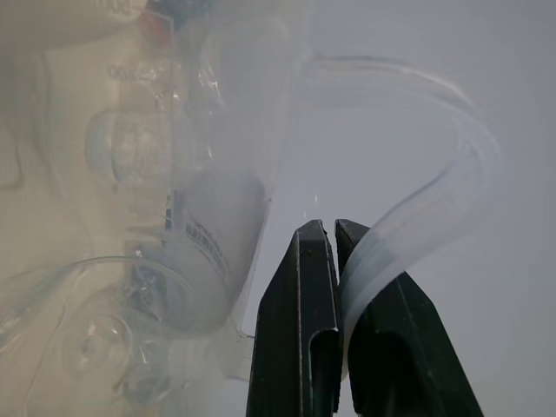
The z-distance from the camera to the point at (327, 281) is 68 mm.
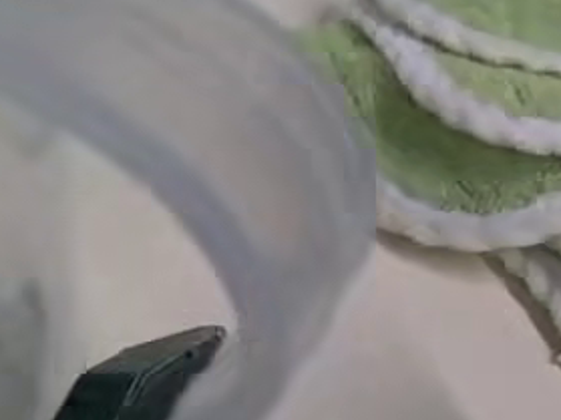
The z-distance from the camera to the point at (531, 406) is 148 mm.
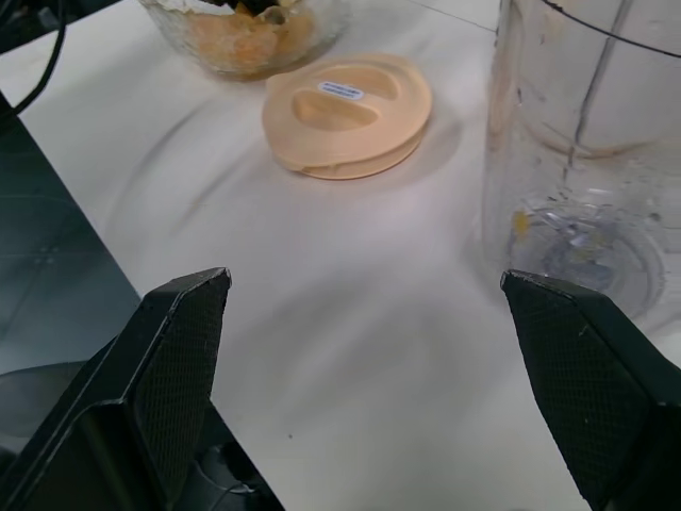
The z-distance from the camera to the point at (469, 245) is 248 mm.
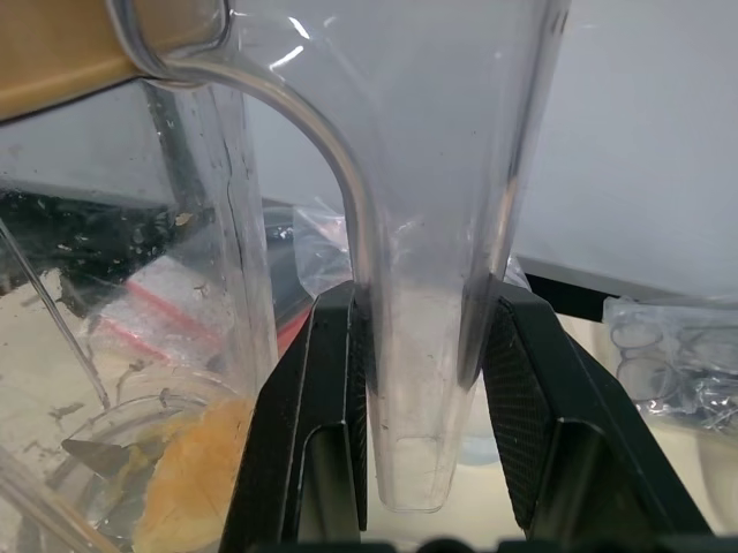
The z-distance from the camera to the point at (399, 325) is 82 mm.
